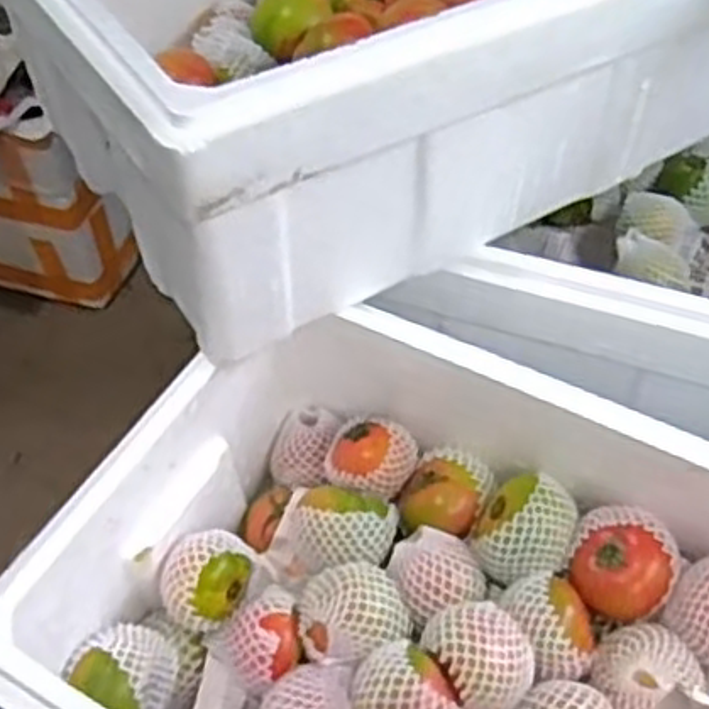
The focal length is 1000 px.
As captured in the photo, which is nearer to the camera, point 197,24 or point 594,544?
point 594,544

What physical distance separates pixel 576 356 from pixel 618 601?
175 millimetres

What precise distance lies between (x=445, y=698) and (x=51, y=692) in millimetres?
203

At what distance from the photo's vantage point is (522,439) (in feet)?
2.11

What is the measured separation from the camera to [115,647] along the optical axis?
22.84 inches

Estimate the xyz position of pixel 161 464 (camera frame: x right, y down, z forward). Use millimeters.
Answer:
(-113, 64, 597)

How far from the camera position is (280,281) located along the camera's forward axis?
57.5cm

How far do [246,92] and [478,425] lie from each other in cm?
27.8

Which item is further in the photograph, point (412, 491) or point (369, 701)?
point (412, 491)

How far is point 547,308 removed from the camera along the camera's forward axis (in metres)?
0.68

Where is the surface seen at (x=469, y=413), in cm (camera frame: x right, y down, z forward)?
(7.6, 3.9, 65.7)

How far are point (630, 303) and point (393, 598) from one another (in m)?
0.26

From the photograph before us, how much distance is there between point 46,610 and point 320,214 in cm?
25.9

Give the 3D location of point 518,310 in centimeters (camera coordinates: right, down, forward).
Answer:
(11.3, -3.0, 68.3)

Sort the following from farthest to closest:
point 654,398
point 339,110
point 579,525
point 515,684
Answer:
point 654,398 > point 579,525 > point 515,684 > point 339,110

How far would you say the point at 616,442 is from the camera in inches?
23.78

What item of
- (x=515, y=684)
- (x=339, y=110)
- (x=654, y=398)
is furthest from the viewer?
(x=654, y=398)

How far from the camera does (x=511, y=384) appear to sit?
63.3 cm

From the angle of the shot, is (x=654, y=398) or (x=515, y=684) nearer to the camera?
(x=515, y=684)

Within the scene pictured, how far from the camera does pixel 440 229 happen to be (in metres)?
0.63

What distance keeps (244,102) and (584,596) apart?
0.35m

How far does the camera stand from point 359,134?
52.5cm

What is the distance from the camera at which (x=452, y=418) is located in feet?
2.18
